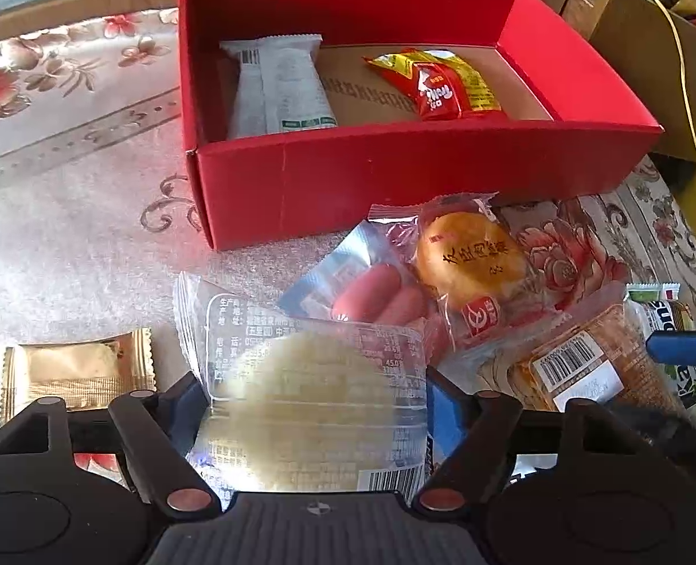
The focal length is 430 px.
Q1. Tell me how far it is between the surface at (290, 370) and the surface at (582, 34).
A1. 50.4 cm.

Q2. The surface at (442, 157) — depth?
A2. 18.5 cm.

Q3. Can you tell how far the surface at (18, 214) is from the camera?
A3. 19.1 cm.

Q4. Less than 10 cm between the lens and the surface at (550, 254)?
A4. No.

Q5. what depth is the surface at (588, 11) at
A5. 37.0 cm.

Q6. Please report the distance between the lens and the surface at (277, 179).
A6. 16.8 cm.

Q7. How far off is the surface at (442, 157) from the surface at (277, 179)?
A7. 7.5 cm.

Q8. how far away is the surface at (588, 11) from the surface at (550, 254)
A8. 36.6 cm.

